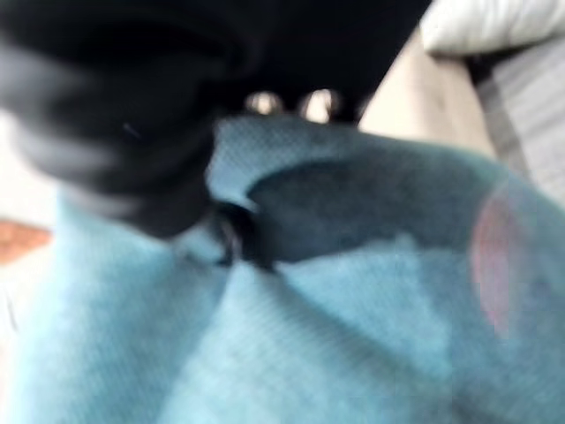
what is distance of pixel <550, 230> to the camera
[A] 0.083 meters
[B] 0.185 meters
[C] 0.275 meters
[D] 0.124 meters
A
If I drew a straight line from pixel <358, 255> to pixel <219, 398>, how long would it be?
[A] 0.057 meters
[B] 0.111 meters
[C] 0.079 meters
A
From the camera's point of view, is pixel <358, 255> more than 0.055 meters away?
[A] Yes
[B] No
A
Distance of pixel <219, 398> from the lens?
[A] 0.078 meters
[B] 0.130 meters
A
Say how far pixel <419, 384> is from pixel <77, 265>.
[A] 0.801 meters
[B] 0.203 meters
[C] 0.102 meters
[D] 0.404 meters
C
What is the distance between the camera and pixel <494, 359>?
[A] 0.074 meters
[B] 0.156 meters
A
